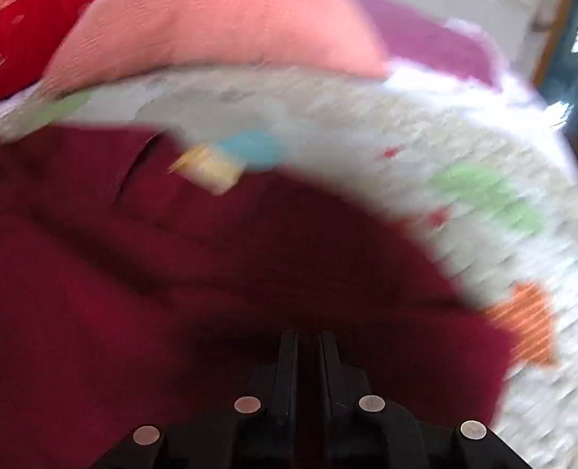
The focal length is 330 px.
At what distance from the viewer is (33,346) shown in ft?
0.37

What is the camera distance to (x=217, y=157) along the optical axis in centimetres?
21.3

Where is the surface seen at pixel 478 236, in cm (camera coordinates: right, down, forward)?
(12.5, 0.0, 19.1)

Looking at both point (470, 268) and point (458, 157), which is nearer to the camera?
point (470, 268)

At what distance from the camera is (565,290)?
0.531 feet

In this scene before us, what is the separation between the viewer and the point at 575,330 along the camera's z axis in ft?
0.46

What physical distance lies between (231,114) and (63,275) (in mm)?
193

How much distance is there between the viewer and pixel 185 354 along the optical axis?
0.12 m

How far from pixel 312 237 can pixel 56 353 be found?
0.14m

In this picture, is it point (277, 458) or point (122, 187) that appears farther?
point (122, 187)

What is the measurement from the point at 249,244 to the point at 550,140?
432 mm

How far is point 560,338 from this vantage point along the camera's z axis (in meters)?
0.14

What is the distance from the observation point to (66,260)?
0.456ft

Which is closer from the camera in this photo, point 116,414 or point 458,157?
point 116,414

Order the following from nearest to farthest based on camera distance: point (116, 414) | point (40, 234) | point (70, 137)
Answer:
point (116, 414), point (40, 234), point (70, 137)

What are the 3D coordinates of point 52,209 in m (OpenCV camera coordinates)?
(-0.148, -0.017, 0.166)

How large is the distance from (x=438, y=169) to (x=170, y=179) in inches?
7.83

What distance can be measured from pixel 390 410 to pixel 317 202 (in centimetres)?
13.2

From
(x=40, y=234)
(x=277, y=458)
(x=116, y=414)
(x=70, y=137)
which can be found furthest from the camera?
(x=70, y=137)

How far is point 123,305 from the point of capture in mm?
130

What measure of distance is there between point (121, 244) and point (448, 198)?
213mm

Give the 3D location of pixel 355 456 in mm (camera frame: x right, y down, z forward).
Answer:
(15, 50, 61)

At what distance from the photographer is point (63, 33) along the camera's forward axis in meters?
0.35
